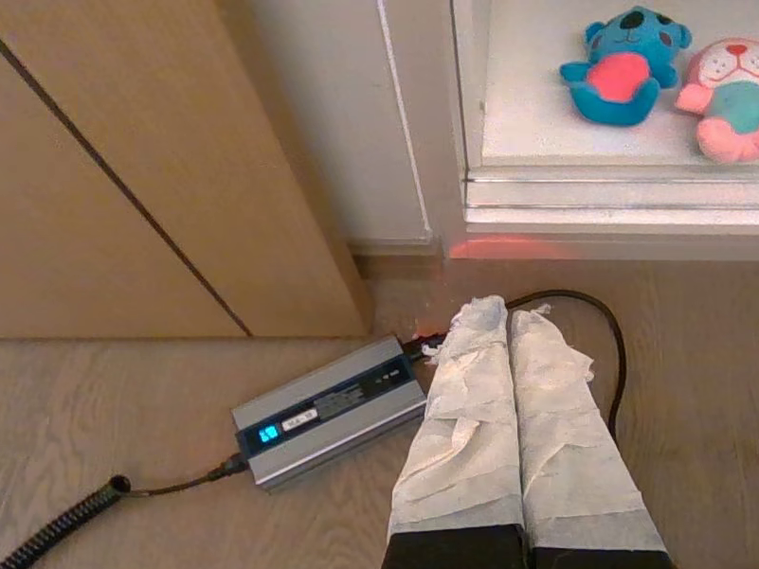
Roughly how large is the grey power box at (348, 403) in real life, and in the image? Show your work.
Actual span ≈ 21.6 cm
Endpoints: (242, 453), (412, 373)
Span in pixels = √((412 − 242)² + (453 − 373)²) = 188 px
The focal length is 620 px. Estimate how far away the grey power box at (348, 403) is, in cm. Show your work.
Depth = focal length × actual span ÷ span in pixels = 620 × 21.6 ÷ 188 = 71.2 cm
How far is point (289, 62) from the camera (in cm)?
55.1
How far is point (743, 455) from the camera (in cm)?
70.8
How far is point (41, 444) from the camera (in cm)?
80.1
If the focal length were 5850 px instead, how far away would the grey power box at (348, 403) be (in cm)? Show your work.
Depth = focal length × actual span ÷ span in pixels = 5850 × 21.6 ÷ 188 = 672.1 cm
